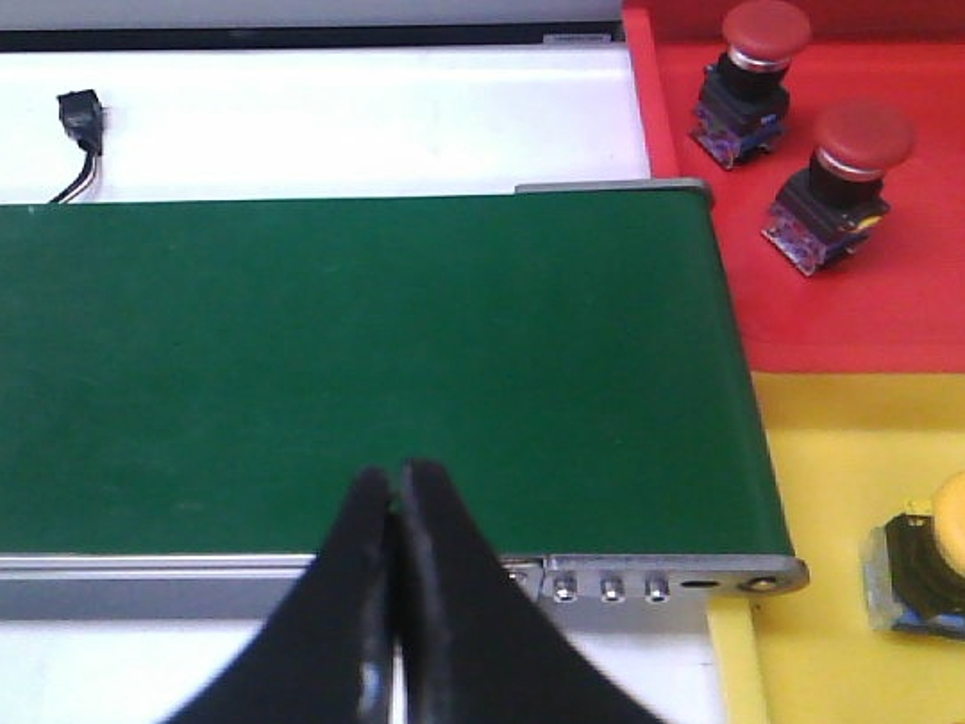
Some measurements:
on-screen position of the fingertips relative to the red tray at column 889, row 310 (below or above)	below
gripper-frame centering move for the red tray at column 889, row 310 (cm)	right 22; down 7
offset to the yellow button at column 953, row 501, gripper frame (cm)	right 17; down 8; forward 14
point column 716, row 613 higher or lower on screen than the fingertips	lower
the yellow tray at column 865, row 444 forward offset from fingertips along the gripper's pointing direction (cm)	22
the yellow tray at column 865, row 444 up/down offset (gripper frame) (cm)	down 11
